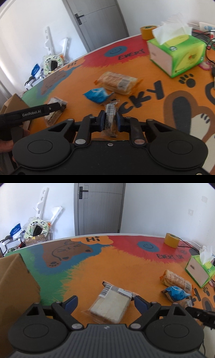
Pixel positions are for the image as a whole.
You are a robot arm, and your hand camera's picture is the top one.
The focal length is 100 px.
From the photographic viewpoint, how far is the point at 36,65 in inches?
63.15

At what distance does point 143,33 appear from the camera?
36.3cm

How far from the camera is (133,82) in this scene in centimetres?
18.4

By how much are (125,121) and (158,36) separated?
0.616 feet

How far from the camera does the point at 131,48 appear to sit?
0.351 m

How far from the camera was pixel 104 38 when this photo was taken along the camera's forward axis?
168.1 cm

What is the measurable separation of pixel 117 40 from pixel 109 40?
0.154m

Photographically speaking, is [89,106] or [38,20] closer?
[89,106]

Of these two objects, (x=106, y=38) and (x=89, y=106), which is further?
(x=106, y=38)

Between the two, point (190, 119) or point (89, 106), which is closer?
point (190, 119)

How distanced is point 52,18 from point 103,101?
1.890 m

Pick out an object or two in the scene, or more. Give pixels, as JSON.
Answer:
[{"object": "clear-wrapped snack bar", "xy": [110, 118]}]

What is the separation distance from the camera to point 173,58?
14.8 centimetres

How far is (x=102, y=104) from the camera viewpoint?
0.201 meters

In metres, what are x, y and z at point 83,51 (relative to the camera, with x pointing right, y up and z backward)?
(-0.498, 0.699, -1.738)

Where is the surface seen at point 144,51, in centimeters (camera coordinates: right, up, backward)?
(11.4, 12.6, -30.4)

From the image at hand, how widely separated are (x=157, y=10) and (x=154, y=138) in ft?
3.294

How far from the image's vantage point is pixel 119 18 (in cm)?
147.7
